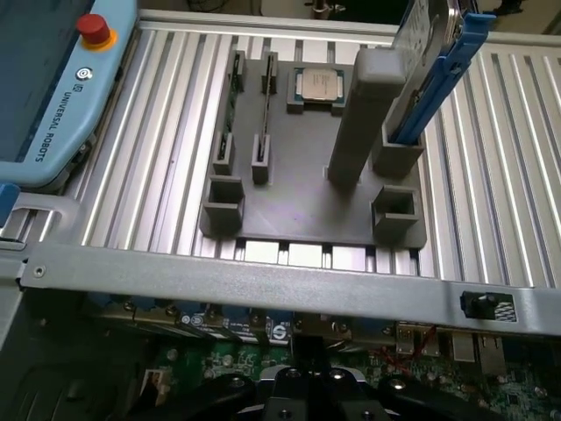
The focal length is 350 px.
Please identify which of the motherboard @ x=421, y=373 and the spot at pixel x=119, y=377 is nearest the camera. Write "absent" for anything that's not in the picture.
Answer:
Should be the spot at pixel x=119, y=377.
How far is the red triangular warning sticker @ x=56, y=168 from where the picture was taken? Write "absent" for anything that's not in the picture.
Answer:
absent
